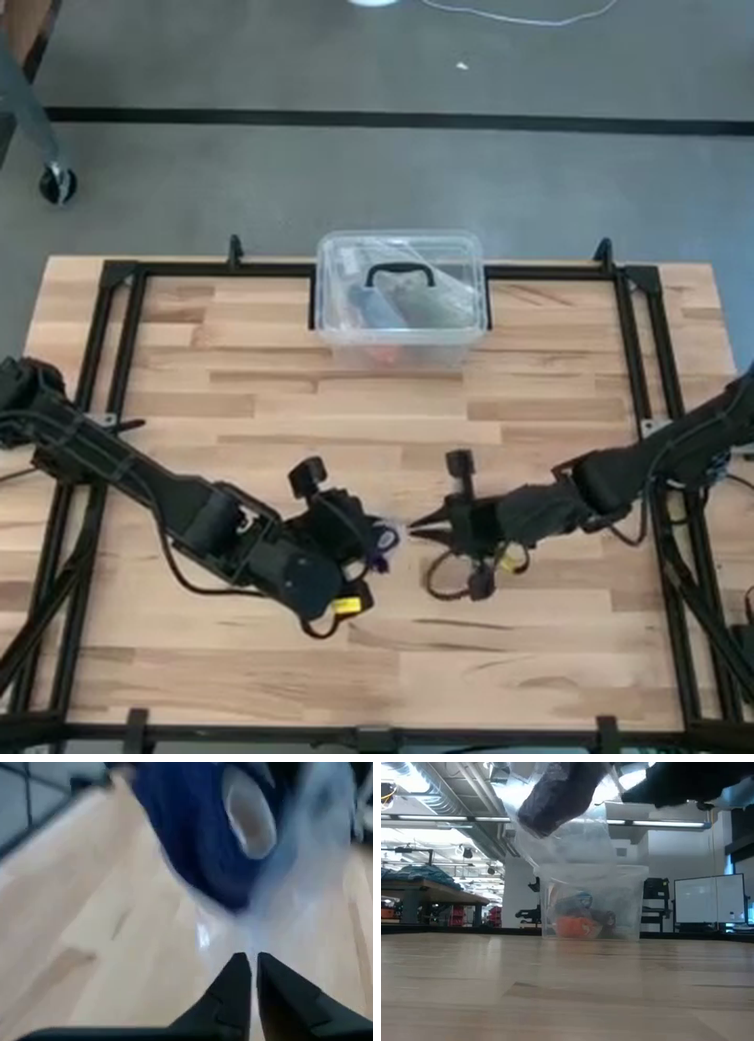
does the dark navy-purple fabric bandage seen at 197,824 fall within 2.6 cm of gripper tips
No
